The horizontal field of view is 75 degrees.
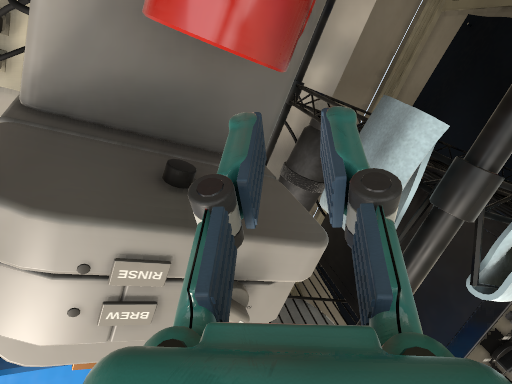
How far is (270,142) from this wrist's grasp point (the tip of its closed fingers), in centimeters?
45.6

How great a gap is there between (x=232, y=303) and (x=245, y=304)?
15 millimetres

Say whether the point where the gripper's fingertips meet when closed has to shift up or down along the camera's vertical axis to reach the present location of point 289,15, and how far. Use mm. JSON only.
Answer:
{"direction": "up", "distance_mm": 67}

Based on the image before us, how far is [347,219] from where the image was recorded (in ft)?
0.358

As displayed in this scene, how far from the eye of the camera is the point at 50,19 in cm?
21.3

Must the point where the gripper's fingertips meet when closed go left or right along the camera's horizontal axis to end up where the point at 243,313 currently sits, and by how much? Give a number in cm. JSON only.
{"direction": "left", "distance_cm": 2.2}

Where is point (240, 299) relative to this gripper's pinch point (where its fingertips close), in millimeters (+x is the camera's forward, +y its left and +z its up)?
(64, 24, -79)

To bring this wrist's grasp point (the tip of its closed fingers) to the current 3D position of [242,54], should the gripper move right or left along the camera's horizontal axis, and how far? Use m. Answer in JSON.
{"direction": "left", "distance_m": 0.021}

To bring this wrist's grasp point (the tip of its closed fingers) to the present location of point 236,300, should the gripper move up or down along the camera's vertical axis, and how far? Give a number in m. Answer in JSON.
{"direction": "down", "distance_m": 0.079}

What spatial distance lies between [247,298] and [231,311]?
0.67 inches

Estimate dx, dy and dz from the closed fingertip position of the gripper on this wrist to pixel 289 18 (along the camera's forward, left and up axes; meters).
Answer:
(0.023, -0.001, 0.067)

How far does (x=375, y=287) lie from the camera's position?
2.98 inches

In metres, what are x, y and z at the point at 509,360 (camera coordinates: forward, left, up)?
(0.411, -0.310, -0.206)

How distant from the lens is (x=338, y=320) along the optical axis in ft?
6.319

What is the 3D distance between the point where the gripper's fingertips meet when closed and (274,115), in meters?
0.177

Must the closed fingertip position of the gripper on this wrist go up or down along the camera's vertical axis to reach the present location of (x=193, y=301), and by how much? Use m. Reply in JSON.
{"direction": "down", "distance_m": 0.042}

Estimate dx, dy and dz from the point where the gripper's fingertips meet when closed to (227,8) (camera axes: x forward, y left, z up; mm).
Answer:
(9, 27, 64)

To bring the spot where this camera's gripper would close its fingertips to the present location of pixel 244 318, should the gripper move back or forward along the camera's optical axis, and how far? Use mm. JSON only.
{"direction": "forward", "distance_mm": 58}

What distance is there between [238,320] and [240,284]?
0.065 feet

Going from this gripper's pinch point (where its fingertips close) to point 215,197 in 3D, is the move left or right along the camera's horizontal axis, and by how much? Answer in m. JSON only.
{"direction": "left", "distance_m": 0.027}
